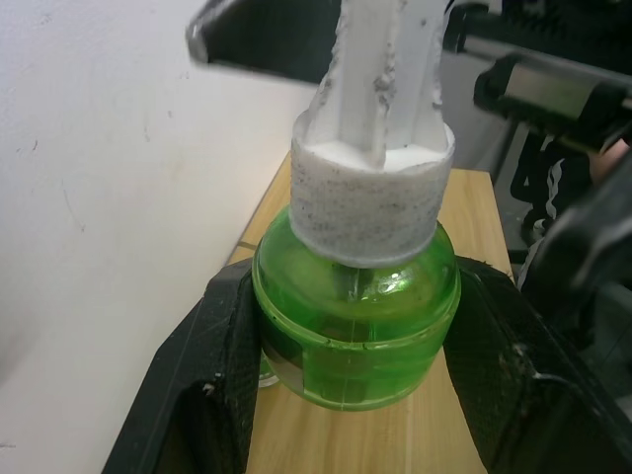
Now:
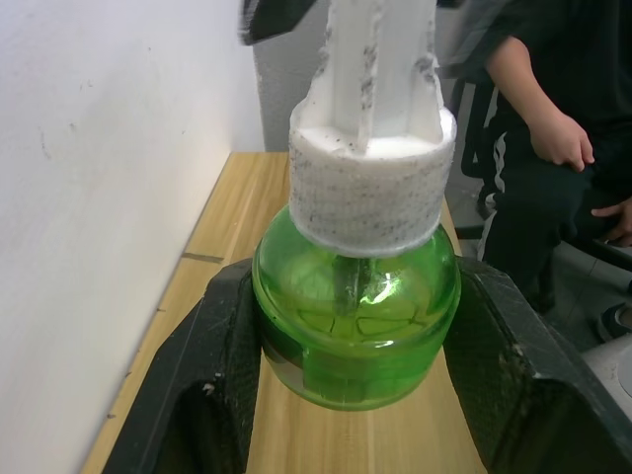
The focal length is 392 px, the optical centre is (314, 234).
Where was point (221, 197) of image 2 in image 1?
[277, 194]
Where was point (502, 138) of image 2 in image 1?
[558, 164]
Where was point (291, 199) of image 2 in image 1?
moved
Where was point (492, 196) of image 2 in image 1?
[541, 221]
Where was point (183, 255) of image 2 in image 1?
[238, 244]
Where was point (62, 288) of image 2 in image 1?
[142, 261]
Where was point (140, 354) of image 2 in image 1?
hidden
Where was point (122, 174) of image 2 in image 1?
[200, 162]
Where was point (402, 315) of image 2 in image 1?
moved
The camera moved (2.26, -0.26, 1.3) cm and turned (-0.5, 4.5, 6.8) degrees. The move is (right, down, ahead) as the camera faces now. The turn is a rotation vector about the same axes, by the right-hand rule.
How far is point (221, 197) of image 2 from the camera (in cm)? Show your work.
Same point in image 1: (277, 194)
Lens distortion: small
Corrected for the turn = (277, 194) rotated by (0.5, -4.5, -6.8) degrees = (241, 197)
Shift in x = 241 - 221 = 20 px
Pixels from centre = 241 - 314 = -73 px
Depth = (focal length * move right - pixels from centre * move ahead) / shift = (392 * 2.26 - (-73) * 1.3) / 20 = (885.92 - (-94.9)) / 20 = 980.82 / 20 = 49.0 cm
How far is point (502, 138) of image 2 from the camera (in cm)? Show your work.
Same point in image 1: (558, 164)
Lens distortion: small
Corrected for the turn = (558, 164) rotated by (0.5, -4.5, -6.8) degrees = (508, 138)
Shift in x = 508 - 502 = 6 px, too small to triangulate
Estimated depth ≈ 87.2 cm
